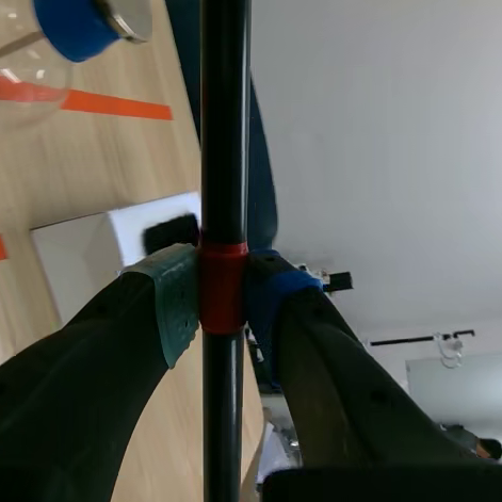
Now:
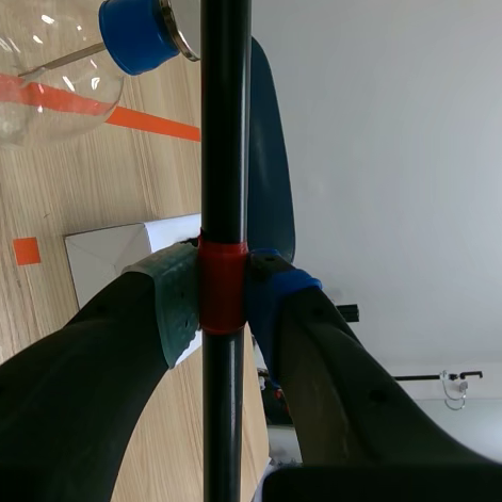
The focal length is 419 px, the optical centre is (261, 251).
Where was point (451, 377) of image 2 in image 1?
[444, 337]
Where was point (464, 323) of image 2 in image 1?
[455, 284]
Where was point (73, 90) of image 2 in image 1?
[19, 81]
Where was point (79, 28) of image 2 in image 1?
[14, 16]
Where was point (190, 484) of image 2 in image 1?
[184, 460]
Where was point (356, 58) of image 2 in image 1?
[333, 21]
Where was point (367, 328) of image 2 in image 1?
[361, 297]
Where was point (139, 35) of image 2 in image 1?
[75, 21]
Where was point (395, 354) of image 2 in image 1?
[388, 318]
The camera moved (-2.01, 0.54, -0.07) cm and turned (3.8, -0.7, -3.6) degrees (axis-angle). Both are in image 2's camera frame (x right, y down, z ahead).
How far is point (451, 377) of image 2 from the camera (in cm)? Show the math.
Match in image 1: (444, 337)
Lens distortion: small
With the camera's turn undone = (444, 337) rotated by (-3.8, 0.7, 3.6) degrees = (447, 379)
Disparity in x = 447 - 451 = -4 px, too small to triangulate
Estimated depth: about 176.1 cm
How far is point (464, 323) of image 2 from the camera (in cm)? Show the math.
Match in image 1: (455, 284)
Lens distortion: small
With the camera's turn undone = (455, 284) rotated by (-3.8, 0.7, 3.6) degrees = (460, 325)
Disparity in x = 460 - 464 = -4 px, too small to triangulate
Estimated depth: about 195.8 cm
